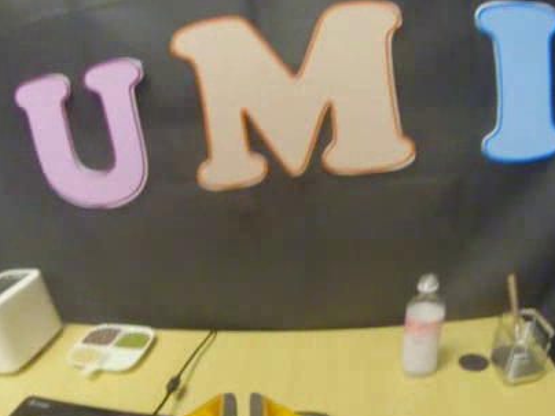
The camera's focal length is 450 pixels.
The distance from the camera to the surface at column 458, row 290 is thirty-one inches.
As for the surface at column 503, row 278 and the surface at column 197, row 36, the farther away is the surface at column 503, row 278.
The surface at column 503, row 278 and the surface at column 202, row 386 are twenty-four inches apart.
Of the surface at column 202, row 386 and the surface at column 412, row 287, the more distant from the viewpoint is the surface at column 412, row 287.
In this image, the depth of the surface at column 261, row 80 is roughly twenty-seven inches.
